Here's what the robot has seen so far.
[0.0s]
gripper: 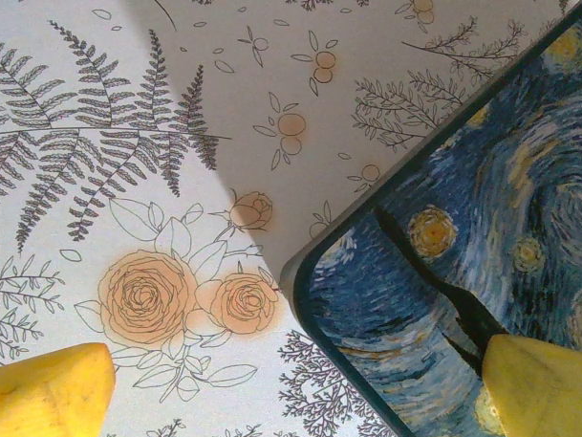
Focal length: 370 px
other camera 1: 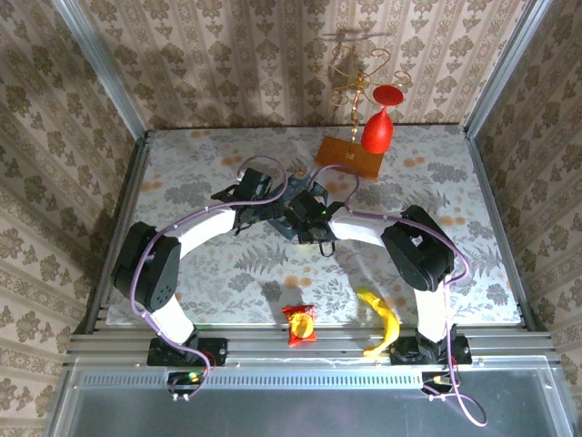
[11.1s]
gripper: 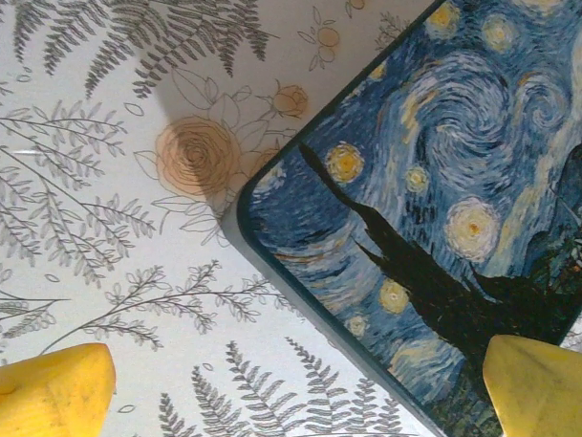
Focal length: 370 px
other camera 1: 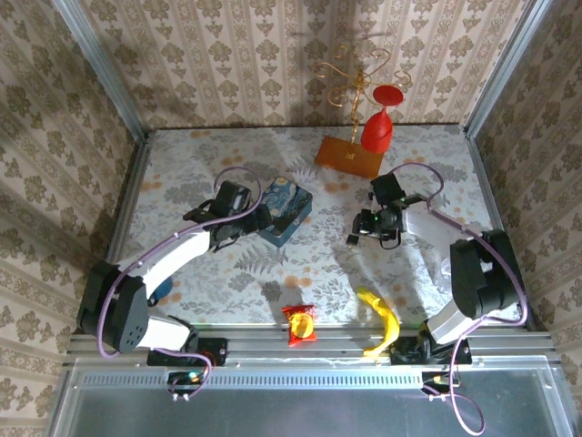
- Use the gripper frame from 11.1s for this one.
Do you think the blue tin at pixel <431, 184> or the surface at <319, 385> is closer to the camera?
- The blue tin at pixel <431, 184>
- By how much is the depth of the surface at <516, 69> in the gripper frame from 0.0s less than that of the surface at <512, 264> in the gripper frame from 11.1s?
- 1.3 in
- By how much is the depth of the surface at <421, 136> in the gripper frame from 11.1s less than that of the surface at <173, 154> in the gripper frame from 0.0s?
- 1.4 in
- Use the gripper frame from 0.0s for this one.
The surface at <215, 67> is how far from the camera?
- 6.8 in
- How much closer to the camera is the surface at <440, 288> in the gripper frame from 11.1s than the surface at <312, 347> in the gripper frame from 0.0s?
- 1.3 in
